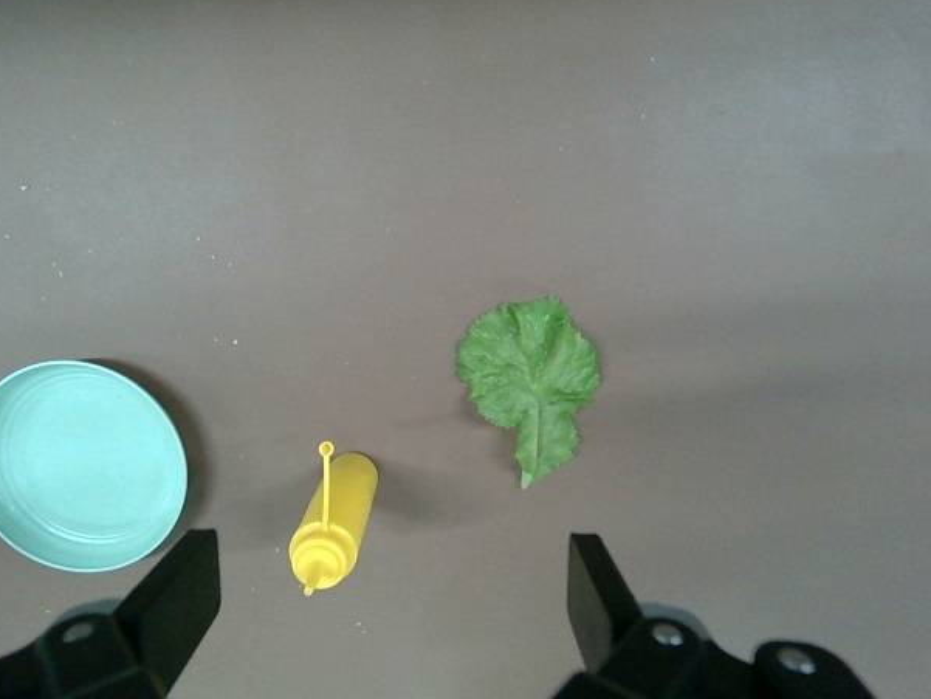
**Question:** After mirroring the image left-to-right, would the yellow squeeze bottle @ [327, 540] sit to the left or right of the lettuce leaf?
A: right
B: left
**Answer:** A

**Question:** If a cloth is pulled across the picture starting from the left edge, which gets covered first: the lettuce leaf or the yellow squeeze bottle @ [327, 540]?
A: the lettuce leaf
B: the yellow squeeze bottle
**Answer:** B

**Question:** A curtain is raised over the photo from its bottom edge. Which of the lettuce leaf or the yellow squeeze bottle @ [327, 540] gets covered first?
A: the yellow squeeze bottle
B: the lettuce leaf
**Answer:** A

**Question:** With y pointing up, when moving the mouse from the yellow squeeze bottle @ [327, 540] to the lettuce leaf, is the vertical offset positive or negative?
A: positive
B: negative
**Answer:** A

